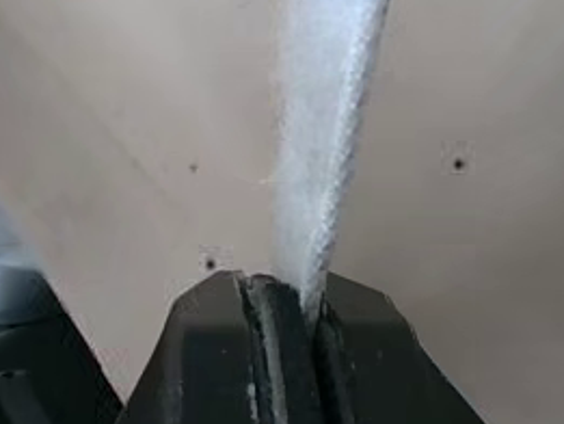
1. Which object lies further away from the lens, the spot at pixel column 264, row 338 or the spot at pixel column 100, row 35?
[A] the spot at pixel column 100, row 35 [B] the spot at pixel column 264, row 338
[A] the spot at pixel column 100, row 35
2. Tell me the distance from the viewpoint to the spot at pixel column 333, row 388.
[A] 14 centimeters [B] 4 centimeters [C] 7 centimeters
[C] 7 centimeters
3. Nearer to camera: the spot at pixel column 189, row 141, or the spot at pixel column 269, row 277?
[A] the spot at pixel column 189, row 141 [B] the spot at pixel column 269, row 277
[B] the spot at pixel column 269, row 277
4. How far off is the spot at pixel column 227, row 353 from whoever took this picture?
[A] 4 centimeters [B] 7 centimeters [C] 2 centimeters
[B] 7 centimeters
